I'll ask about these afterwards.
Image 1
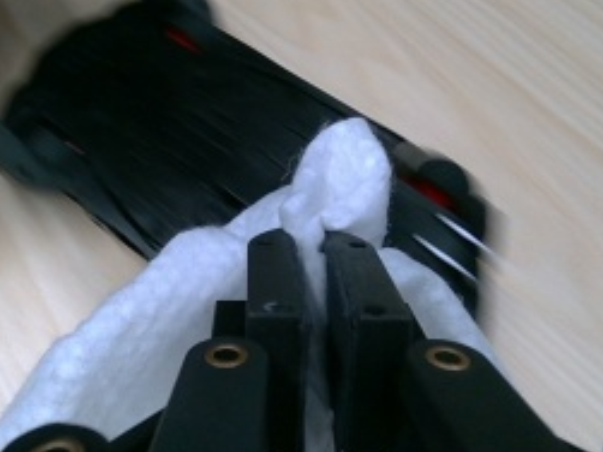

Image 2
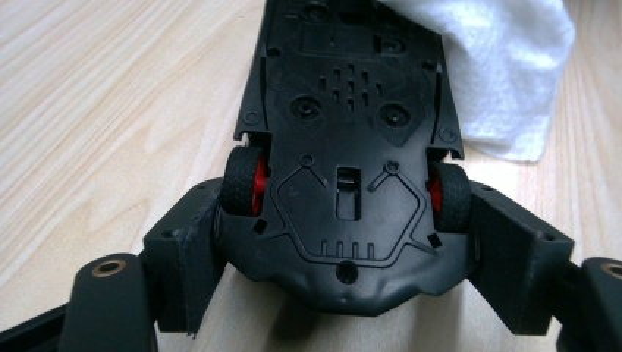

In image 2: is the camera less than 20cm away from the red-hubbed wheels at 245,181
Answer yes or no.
yes
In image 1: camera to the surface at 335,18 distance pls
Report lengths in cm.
Roughly 22.1cm from the viewpoint.
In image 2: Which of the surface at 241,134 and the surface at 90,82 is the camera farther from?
The surface at 90,82, it's more distant.
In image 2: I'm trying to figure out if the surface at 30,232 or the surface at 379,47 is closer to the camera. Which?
That would be the surface at 379,47.
